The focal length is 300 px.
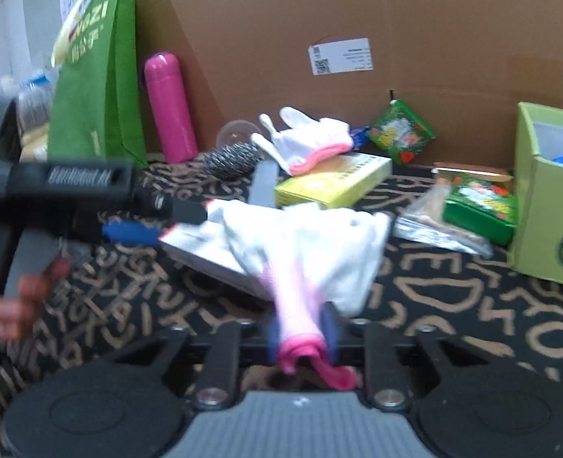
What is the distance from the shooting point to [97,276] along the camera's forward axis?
257 mm

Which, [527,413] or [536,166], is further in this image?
[536,166]

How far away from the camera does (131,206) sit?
0.153m

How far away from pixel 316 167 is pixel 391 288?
6.77 inches

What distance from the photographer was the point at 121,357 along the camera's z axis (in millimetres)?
67

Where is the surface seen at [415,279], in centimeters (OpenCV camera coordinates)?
(8.8, 3.3, 18.6)

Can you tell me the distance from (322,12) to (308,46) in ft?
0.163

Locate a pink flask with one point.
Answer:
(169, 105)

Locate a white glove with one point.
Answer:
[320,240]

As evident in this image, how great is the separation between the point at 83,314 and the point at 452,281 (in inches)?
11.32

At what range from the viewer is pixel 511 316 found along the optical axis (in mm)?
139

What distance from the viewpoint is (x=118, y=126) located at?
43.4 centimetres

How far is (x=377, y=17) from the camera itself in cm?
26.7

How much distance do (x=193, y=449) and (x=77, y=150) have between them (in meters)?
0.578

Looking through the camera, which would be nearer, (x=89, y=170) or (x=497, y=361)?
(x=497, y=361)

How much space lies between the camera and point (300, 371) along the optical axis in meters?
0.148

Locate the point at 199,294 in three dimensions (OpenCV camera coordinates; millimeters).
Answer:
(-60, 48, 214)

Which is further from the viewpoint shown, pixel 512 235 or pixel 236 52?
pixel 236 52

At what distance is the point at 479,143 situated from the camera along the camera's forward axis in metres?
0.287

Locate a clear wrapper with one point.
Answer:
(434, 219)
